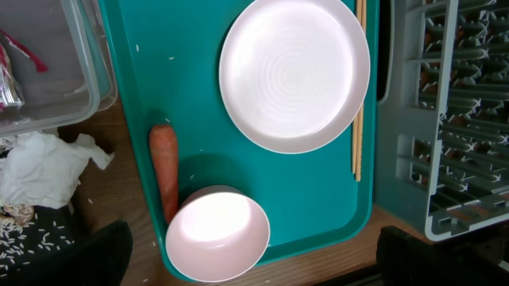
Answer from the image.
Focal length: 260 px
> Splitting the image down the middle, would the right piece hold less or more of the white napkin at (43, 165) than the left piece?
less
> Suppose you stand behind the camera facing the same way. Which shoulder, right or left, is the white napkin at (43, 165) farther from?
right
